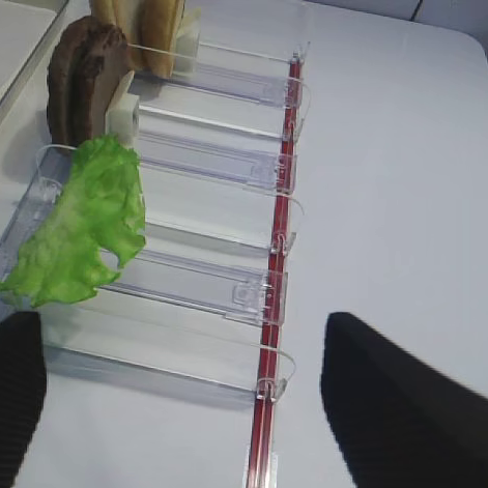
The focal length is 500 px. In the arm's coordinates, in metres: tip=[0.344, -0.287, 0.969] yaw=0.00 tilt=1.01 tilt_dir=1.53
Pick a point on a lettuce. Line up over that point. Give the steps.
Lettuce: at (97, 212)
Where the gripper would land: (162, 478)
Gap right in the image ~ -0.040 m
Gap up in the image ~ 0.113 m
Image right, in the arm's axes = (cos(yaw), sin(yaw)) = (cos(0.00), sin(0.00)) = (1.000, 0.000)
Image up, in the arm's axes = (-sin(yaw), cos(yaw)) = (0.000, 1.000)
Move = gap right * image right + gap up * image up = -0.040 * (1.000, 0.000) + 0.113 * (0.000, 1.000) = (-0.040, 0.113) m
New position = tip + move = (0.344, -0.287) + (-0.040, 0.113) = (0.304, -0.174) m
Distance to move = sqrt((-0.040)**2 + 0.113**2) = 0.120 m
Already lined up (within 0.02 m)? 0.120 >= 0.02, so no
